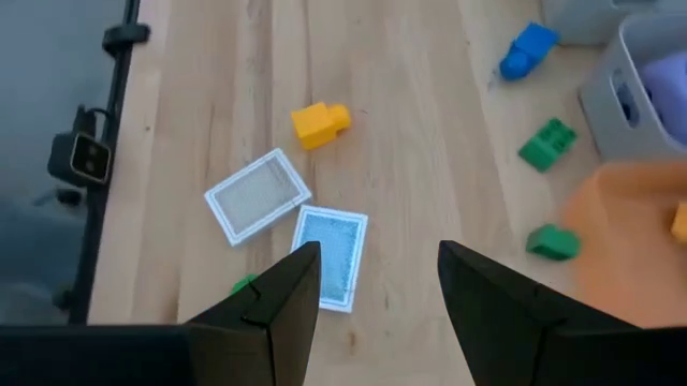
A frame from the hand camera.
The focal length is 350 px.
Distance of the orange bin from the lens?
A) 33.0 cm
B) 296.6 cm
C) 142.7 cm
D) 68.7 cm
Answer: A
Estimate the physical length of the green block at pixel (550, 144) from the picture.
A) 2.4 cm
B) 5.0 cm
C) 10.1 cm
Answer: B
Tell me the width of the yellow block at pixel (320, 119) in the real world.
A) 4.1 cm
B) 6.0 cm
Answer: A
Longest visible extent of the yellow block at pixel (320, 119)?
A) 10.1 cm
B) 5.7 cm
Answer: B
